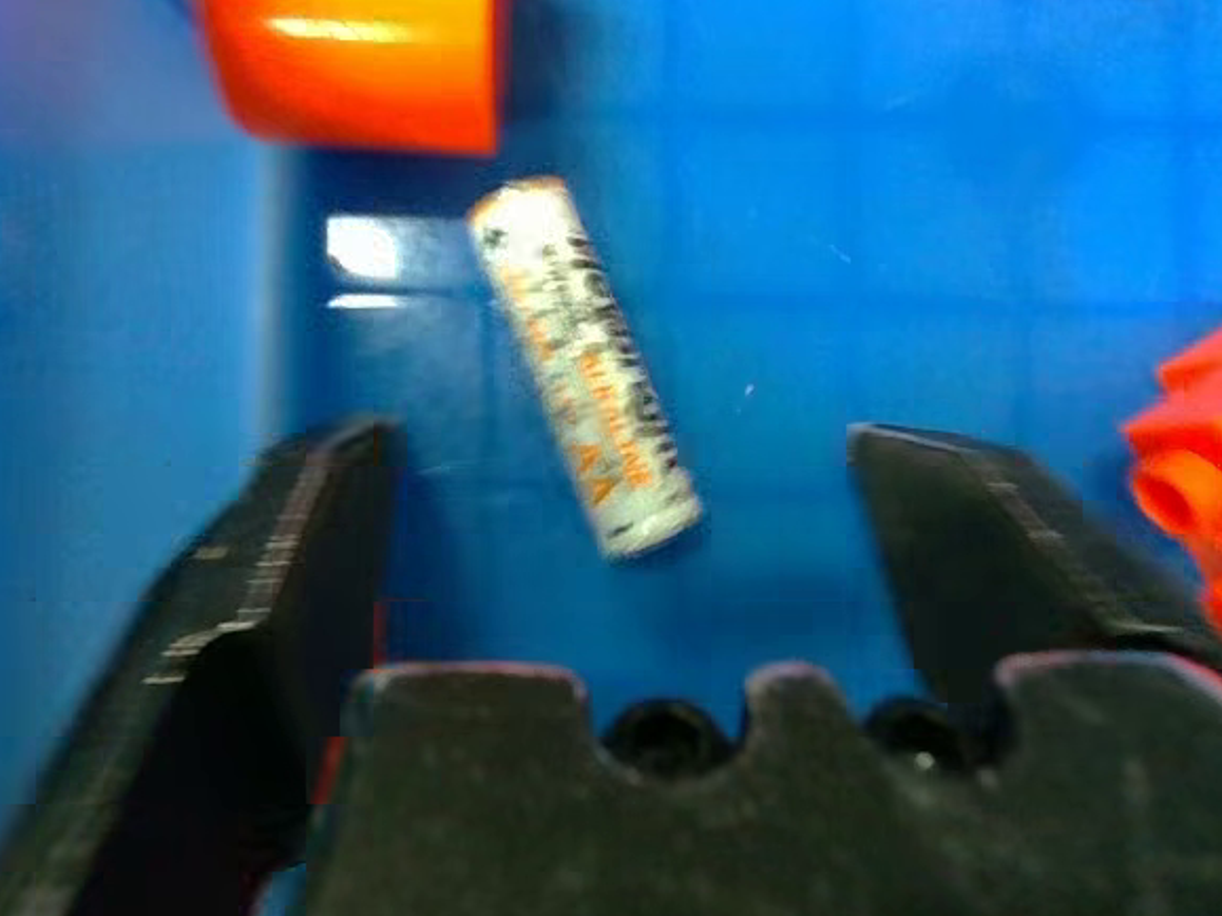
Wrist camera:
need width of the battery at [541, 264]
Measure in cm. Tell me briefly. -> The breadth of the battery at [541, 264] is about 1.4 cm.
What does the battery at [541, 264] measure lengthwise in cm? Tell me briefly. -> The overall length of the battery at [541, 264] works out to 5.1 cm.
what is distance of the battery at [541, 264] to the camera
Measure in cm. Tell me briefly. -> The depth of the battery at [541, 264] is 10.8 cm.
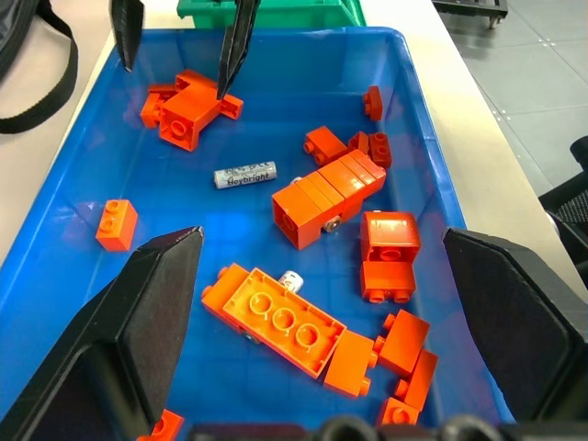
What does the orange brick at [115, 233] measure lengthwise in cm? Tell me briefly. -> The overall length of the orange brick at [115, 233] works out to 3.3 cm.
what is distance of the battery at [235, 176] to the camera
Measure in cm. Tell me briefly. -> The depth of the battery at [235, 176] is 25.7 cm.
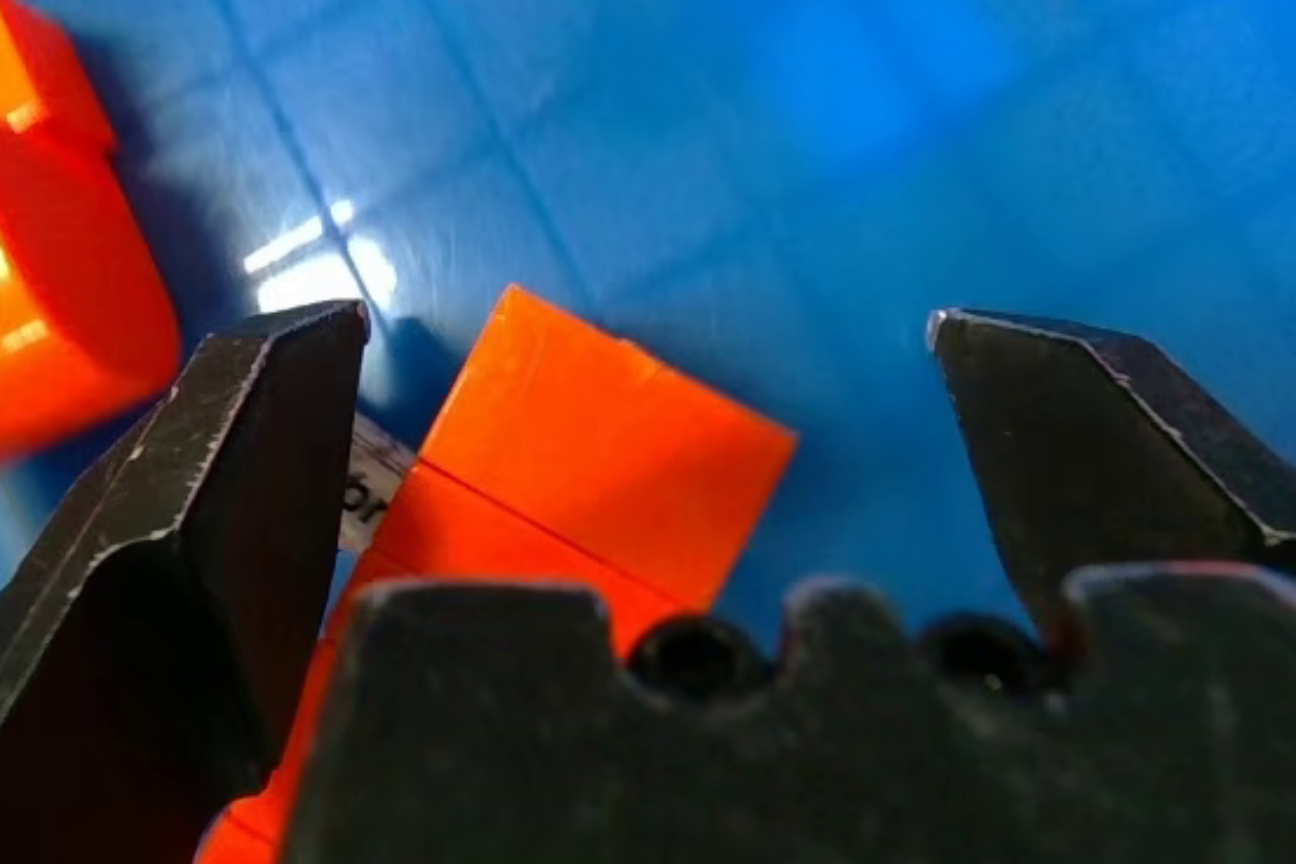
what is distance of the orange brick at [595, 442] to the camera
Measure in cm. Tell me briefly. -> The depth of the orange brick at [595, 442] is 9.9 cm.
